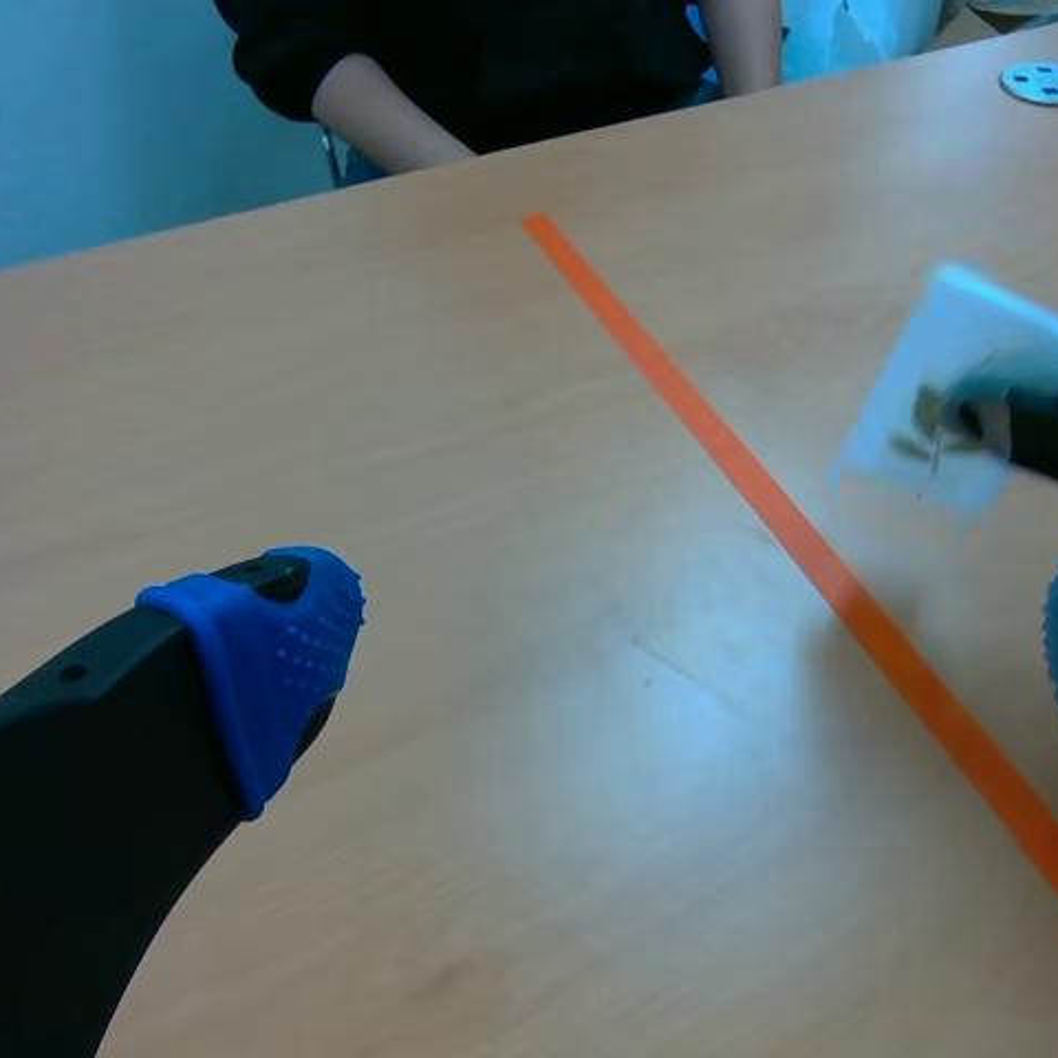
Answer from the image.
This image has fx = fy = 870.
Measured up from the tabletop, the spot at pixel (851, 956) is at 0 millimetres.
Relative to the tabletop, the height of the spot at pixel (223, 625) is 241 millimetres.
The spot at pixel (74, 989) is 236 millimetres above the tabletop.
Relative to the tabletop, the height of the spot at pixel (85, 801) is 244 millimetres.
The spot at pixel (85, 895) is 240 millimetres above the tabletop.
